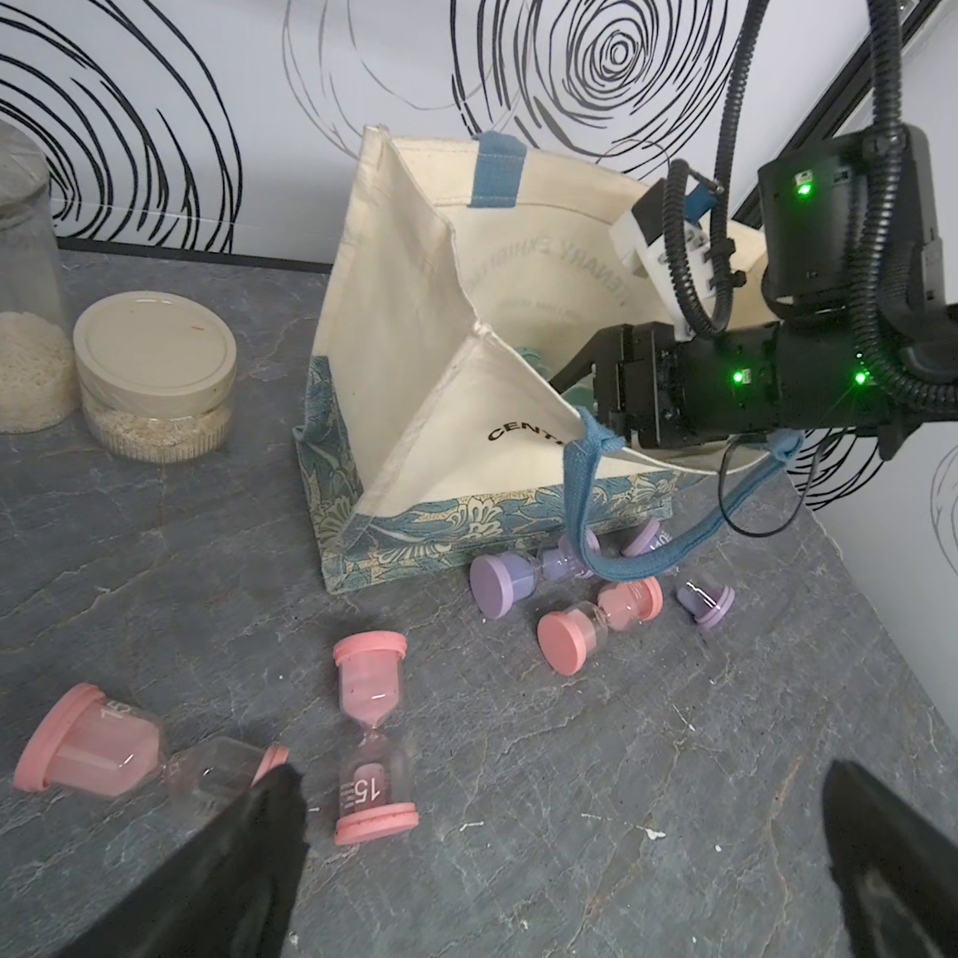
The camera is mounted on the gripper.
- Q: fingertip offset to the canvas bag at column 481, row 268 in gripper frame? I need it in meters.
- Shift 0.054 m left, 0.029 m up and 0.330 m forward.
